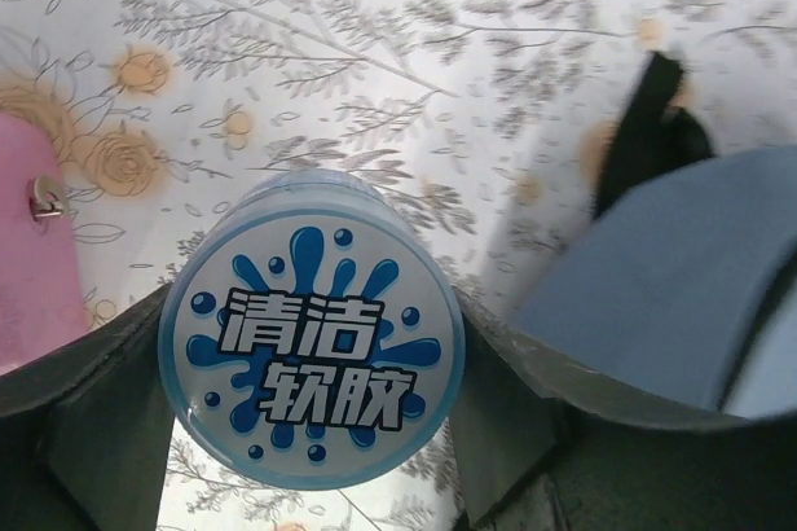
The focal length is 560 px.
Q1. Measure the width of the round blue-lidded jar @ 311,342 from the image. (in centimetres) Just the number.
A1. 6.1

